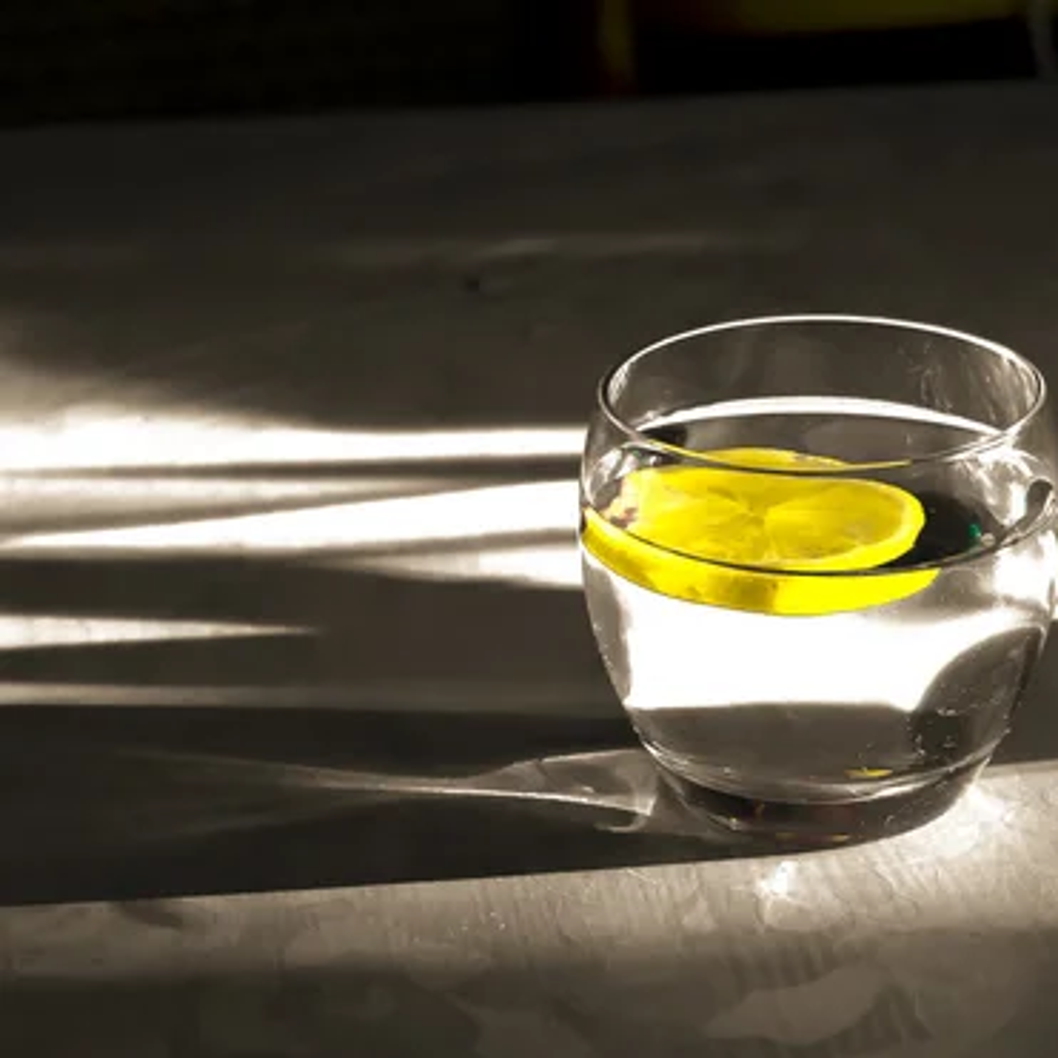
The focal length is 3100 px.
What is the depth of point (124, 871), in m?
0.549
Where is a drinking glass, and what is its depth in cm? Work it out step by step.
Pixel: (822, 566)
Edges: (805, 834), (834, 315)
Size in pixels = √((834 − 805)² + (834 − 315)²) = 520 px
Actual size ≈ 9.1 cm
Depth = focal length × actual size ÷ size in pixels = 3100 × 9.1 ÷ 520 = 54.2 cm
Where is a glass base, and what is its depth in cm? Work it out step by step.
Pixel: (825, 811)
Edges: (691, 811), (973, 782)
Size in pixels = √((973 − 691)² + (811 − 782)²) = 283 px
Actual size ≈ 5.1 cm
Depth = focal length × actual size ÷ size in pixels = 3100 × 5.1 ÷ 283 = 55.9 cm
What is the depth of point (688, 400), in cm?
59.7
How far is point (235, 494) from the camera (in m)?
0.698
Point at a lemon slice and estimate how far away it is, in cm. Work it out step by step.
Pixel: (759, 534)
Edges: (583, 526), (936, 571)
Size in pixels = √((936 − 583)² + (571 − 526)²) = 356 px
Actual size ≈ 6.1 cm
Depth = focal length × actual size ÷ size in pixels = 3100 × 6.1 ÷ 356 = 53.1 cm
